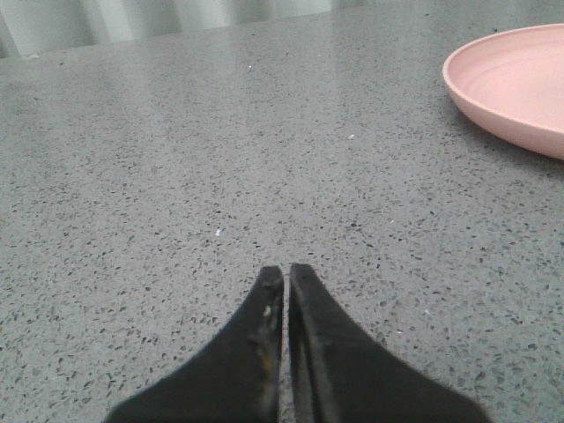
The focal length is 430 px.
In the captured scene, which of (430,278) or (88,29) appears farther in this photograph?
(88,29)

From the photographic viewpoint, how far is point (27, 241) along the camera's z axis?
237mm

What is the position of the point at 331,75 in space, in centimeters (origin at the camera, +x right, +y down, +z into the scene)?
(4.5, -10.9, 40.0)

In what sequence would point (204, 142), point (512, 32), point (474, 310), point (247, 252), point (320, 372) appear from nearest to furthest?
1. point (320, 372)
2. point (474, 310)
3. point (247, 252)
4. point (204, 142)
5. point (512, 32)

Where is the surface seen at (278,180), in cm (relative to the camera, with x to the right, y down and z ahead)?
(-0.3, -0.8, 25.8)

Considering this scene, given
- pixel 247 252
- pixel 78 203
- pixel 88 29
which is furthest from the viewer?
pixel 88 29

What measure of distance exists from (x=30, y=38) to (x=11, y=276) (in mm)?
536

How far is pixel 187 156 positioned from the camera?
29.9 cm

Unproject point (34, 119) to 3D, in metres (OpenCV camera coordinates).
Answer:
(-0.225, -0.068, 0.399)

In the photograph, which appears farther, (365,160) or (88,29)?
(88,29)

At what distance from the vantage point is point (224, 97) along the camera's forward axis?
0.386 meters

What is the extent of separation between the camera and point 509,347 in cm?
15.0

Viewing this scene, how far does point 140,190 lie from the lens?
268mm

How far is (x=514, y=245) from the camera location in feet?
0.622

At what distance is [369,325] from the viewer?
16.4 centimetres

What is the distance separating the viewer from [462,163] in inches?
9.76

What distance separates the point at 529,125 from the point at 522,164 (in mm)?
29

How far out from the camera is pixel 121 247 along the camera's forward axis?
8.79 inches

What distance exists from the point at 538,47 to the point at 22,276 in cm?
38.1

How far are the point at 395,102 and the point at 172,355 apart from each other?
0.246 m

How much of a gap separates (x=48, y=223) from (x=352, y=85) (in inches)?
9.99

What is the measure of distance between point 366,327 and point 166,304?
8.3cm
